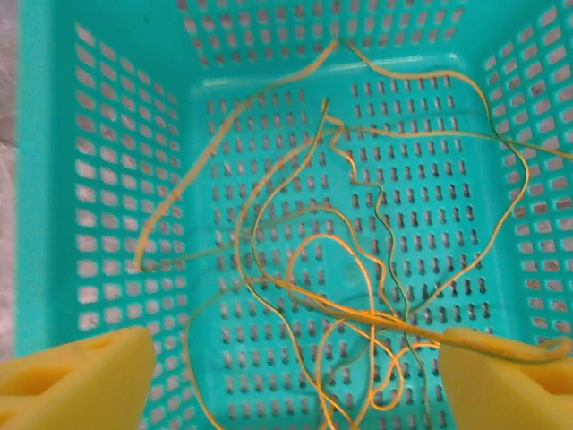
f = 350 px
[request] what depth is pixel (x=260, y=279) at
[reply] about 0.218 meters
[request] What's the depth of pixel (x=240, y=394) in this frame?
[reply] about 0.211 meters
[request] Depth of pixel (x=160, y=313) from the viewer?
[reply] about 0.186 meters
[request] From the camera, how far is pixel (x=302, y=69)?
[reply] about 0.236 meters
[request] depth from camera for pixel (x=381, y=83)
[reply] about 0.234 meters
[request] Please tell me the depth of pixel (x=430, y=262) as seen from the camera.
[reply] about 0.216 meters
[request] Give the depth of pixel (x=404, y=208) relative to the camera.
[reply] about 0.222 meters
